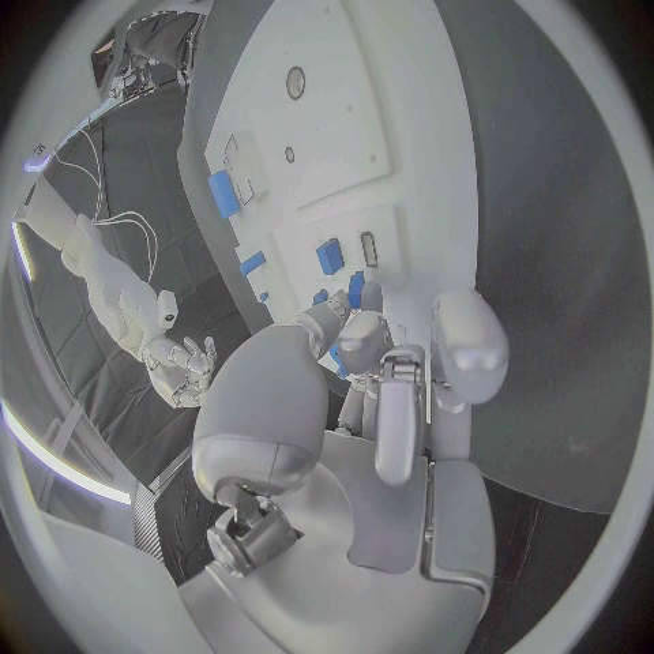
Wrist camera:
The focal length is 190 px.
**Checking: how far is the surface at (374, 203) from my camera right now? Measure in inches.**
Depth: 4.7 inches.

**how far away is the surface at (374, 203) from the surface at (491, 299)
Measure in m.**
roughly 0.097 metres

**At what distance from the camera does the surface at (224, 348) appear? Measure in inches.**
Approximately 45.8 inches.

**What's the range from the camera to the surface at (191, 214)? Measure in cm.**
The camera is 74.9 centimetres from the surface at (191, 214).

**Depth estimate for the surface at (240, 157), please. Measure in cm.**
16.0 centimetres from the camera.

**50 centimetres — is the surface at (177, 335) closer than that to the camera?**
no

